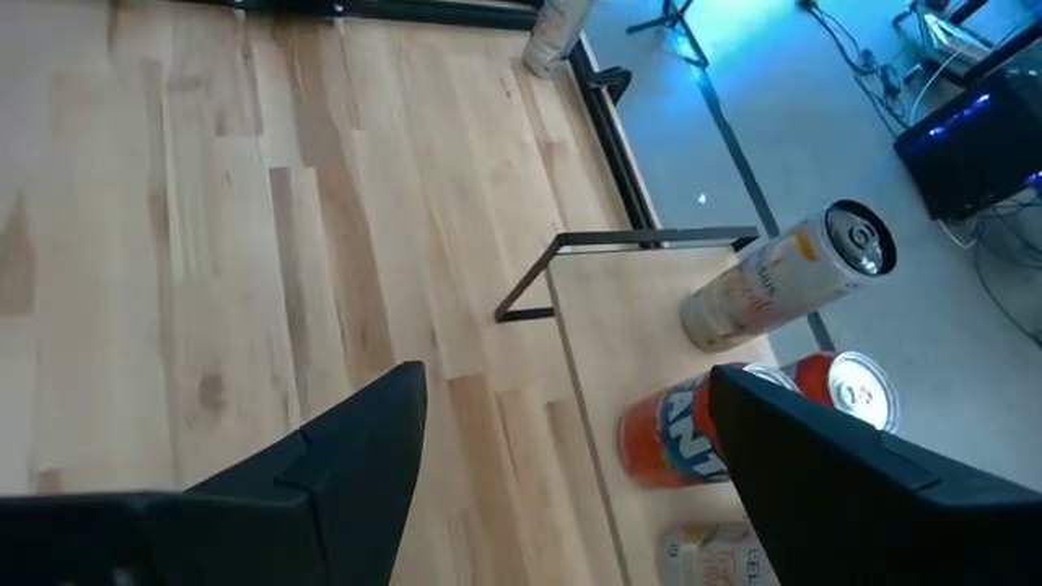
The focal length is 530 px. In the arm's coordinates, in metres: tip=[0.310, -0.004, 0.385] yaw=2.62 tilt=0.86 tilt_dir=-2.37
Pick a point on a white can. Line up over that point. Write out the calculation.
White can: at (710, 554)
Going straight down, the gripper lands at: (403, 514)
Gap right in the picture ≈ 0.162 m
Gap up in the picture ≈ -0.031 m
Picture right, in the arm's axes = (cos(yaw), sin(yaw)) = (cos(2.62), sin(2.62)) = (-0.867, 0.498)
Picture up, in the arm's axes = (-sin(yaw), cos(yaw)) = (-0.498, -0.867)
Move = gap right · picture right + gap up · picture up = 0.162 · (-0.867, 0.498) + (-0.031) · (-0.498, -0.867) = (-0.125, 0.108) m
Target = tip + move = (0.310, -0.004) + (-0.125, 0.108) = (0.185, 0.104) m
Distance to move = √((-0.125)² + 0.108²) = 0.165 m
Lined up before moving (within 0.02 m)? 0.165 ≥ 0.02, so no
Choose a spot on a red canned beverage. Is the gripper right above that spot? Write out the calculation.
Red canned beverage: at (840, 380)
Going straight down, the gripper lands at: (403, 514)
Gap right in the picture ≈ 0.229 m
Gap up in the picture ≈ 0.063 m
Picture right, in the arm's axes = (cos(yaw), sin(yaw)) = (cos(2.62), sin(2.62)) = (-0.867, 0.498)
Picture up, in the arm's axes = (-sin(yaw), cos(yaw)) = (-0.498, -0.867)
Move = gap right · picture right + gap up · picture up = 0.229 · (-0.867, 0.498) + 0.063 · (-0.498, -0.867) = (-0.230, 0.059) m
Target = tip + move = (0.310, -0.004) + (-0.230, 0.059) = (0.080, 0.055) m
Distance to move = √((-0.230)² + 0.059²) = 0.237 m
Lined up (within 0.02 m)? 0.237 ≥ 0.02, so no
